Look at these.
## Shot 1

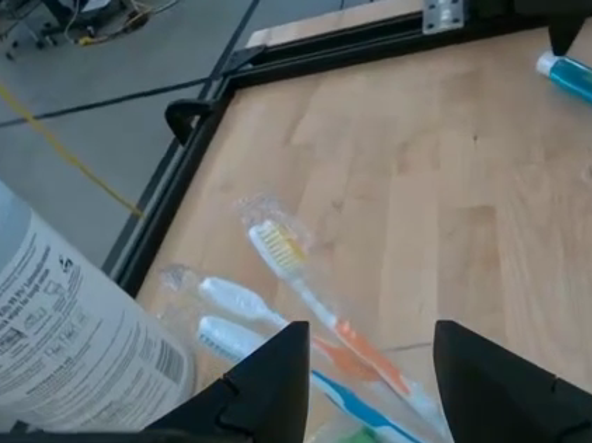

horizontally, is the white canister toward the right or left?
left
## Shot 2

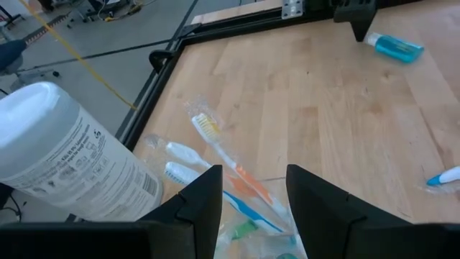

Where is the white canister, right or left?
left
